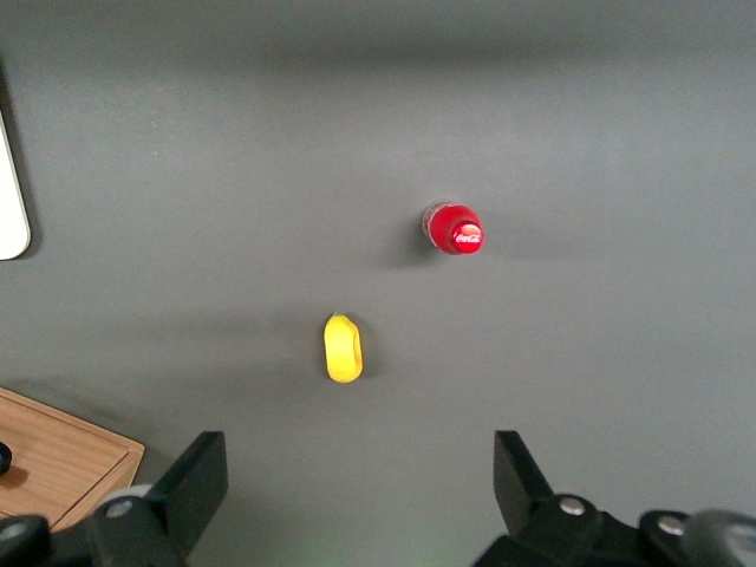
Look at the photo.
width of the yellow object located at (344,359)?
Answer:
About 4.1 centimetres
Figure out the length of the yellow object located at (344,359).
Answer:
About 8.3 centimetres
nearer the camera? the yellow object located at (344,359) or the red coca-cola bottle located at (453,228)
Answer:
The red coca-cola bottle
